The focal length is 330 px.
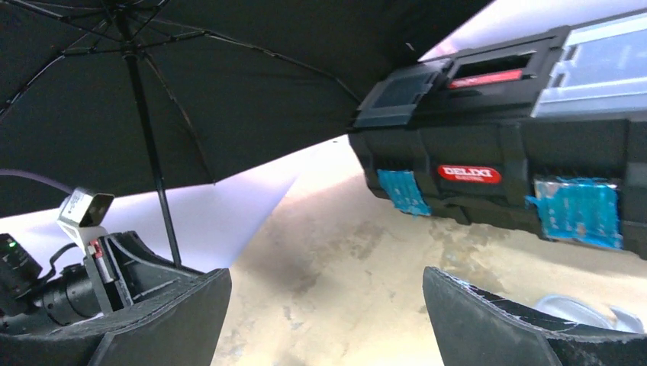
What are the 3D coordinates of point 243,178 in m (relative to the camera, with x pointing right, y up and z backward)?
(-0.225, 0.023, -0.873)

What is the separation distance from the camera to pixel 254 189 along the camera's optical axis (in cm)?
89.4

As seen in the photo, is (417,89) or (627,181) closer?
(627,181)

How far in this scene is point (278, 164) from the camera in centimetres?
93.1

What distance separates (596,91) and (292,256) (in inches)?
23.26

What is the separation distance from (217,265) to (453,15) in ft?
2.45

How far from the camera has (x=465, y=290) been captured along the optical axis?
105 millimetres

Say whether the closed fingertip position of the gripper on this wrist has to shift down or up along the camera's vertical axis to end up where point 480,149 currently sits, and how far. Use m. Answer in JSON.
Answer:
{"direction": "up", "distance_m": 0.078}

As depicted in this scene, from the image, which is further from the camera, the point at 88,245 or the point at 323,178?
the point at 323,178

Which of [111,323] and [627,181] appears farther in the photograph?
[627,181]

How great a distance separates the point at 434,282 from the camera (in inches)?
5.06

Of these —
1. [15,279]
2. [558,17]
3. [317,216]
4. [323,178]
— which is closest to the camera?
[15,279]

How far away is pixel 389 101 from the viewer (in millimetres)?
499

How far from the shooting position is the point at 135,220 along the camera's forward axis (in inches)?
28.60

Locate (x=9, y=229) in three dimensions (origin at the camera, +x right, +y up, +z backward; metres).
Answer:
(-0.585, -0.076, -0.599)

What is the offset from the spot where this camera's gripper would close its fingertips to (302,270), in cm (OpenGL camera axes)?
(-5.3, -13.5, -53.5)

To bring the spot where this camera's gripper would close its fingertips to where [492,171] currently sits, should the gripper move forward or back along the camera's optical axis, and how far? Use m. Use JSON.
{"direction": "forward", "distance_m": 0.229}

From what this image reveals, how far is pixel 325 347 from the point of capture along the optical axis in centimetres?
52.6

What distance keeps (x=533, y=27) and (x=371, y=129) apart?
24.6 centimetres

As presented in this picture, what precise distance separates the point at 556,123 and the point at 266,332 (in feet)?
1.86

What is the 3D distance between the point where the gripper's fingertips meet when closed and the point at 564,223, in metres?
0.31

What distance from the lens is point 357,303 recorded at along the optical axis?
21.51 inches

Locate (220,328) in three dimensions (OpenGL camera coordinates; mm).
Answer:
(-42, -54, -127)

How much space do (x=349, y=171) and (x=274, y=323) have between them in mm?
387

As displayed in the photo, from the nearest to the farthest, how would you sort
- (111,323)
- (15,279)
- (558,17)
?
(111,323), (15,279), (558,17)

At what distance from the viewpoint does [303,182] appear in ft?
3.01

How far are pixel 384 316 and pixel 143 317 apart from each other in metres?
0.47
